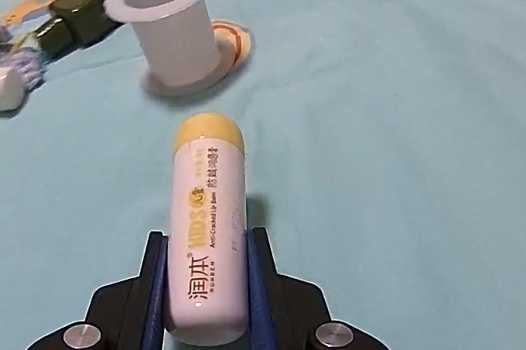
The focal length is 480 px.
Query: Find the true width of the white stick. (Unit: millimeters) Leave out the unit.
Result: 19
Query: Work out how far the white stick is from the camera's viewpoint. (Unit: millimeters) Leave out the unit.
Result: 111
